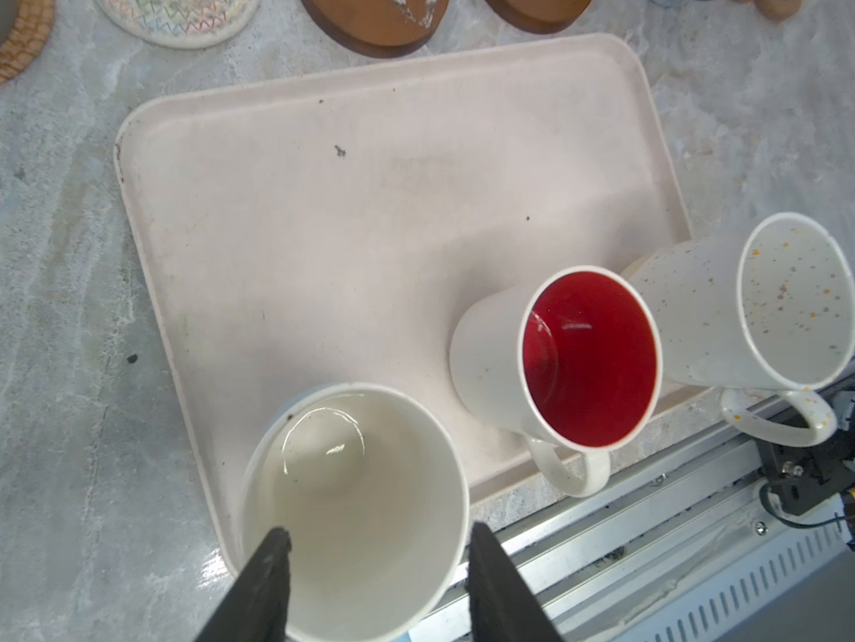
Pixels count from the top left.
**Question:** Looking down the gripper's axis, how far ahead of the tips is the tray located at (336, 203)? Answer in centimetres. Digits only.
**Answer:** 19

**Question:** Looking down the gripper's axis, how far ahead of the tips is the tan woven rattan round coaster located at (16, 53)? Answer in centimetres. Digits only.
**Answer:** 19

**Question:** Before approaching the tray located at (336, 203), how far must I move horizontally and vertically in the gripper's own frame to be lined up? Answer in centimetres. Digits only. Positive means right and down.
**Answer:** [-2, -4]

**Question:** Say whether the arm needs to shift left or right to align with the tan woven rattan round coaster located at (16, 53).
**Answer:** left

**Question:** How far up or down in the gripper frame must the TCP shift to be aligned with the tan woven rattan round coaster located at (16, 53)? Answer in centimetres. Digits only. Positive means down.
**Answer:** -12

